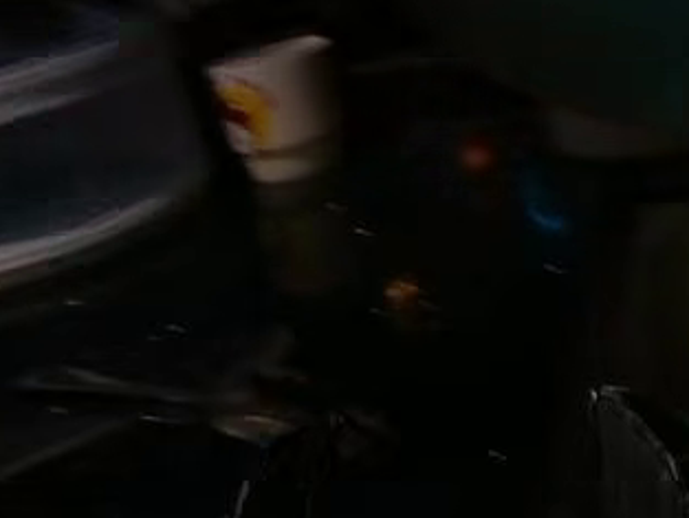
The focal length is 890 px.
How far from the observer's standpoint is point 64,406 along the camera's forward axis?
0.367m

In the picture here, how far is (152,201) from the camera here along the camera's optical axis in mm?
563

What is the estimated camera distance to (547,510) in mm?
246

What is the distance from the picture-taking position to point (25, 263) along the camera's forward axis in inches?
21.43

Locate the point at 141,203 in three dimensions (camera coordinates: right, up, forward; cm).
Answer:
(-12.5, 3.5, 55.9)

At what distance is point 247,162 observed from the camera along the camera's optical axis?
0.598 meters

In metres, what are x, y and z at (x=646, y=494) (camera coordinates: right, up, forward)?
(0.031, -0.024, 0.090)

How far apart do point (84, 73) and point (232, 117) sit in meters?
0.109

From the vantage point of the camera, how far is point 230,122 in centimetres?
59.9

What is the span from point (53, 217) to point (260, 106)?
0.477 ft

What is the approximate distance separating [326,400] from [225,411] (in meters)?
0.039

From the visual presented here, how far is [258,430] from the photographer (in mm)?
317

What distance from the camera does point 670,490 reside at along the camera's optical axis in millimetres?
83

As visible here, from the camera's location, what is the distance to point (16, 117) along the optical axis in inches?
20.20

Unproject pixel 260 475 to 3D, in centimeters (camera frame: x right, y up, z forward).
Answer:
(-0.9, -2.3, 9.5)
